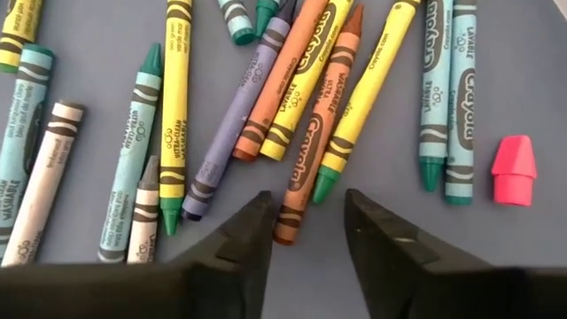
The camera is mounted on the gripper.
I need the purple crayon located at column 205, row 182 lined up with the gripper without moving the gripper. Should I move it left or right, as it appears in the image? Right.
Left or right: which way does the purple crayon located at column 205, row 182 travel to reach the pale crayon located at column 64, row 125 in this shot? Left.
Across the image, toward the brown crayon located at column 312, row 151, which way does the pale crayon located at column 64, row 125 need to go? Left or right? Right.
To bring the purple crayon located at column 205, row 182 over to the pale crayon located at column 64, row 125, does the robot need to move it down or up in the image? Up.
